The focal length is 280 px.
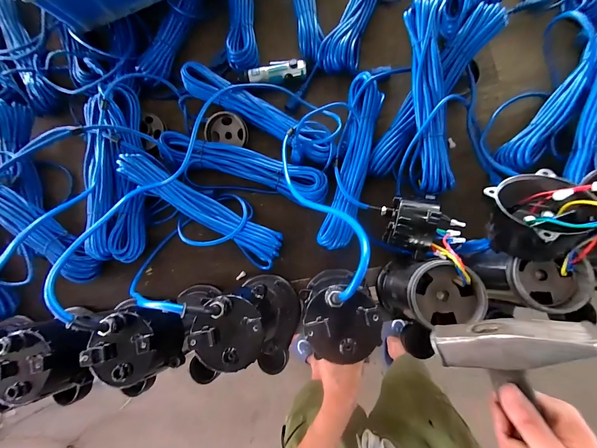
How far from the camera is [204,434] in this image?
4.309 ft

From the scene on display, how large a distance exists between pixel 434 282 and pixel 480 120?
0.403m

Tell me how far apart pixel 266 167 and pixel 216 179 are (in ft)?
0.376

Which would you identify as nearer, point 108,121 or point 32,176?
point 108,121

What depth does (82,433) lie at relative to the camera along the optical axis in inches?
51.35

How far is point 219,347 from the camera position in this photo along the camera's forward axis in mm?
318

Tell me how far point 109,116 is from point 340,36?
490 mm

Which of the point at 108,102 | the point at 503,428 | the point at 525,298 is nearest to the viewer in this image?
the point at 503,428

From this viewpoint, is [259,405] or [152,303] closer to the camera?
[152,303]

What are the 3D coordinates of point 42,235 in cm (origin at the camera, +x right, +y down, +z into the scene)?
(-51.1, 2.3, 55.3)

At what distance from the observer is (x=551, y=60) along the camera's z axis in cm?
53.7

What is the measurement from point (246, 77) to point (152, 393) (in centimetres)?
147.1

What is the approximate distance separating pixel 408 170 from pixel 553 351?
36.5 centimetres

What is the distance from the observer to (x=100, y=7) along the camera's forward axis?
0.598m

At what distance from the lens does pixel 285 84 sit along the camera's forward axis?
59.2cm

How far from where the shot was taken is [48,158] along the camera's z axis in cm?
63.3

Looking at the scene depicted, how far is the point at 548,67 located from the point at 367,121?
1.247 feet

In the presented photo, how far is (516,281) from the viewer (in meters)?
0.340

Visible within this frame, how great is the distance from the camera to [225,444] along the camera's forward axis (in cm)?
129.5

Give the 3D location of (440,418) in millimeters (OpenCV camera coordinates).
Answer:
(267, 366, 521)

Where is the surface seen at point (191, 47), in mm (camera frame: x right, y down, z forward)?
(-263, -435, 682)

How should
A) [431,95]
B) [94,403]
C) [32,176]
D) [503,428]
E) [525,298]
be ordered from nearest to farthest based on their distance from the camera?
[503,428] < [525,298] < [431,95] < [32,176] < [94,403]

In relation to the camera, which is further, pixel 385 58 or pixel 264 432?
pixel 264 432
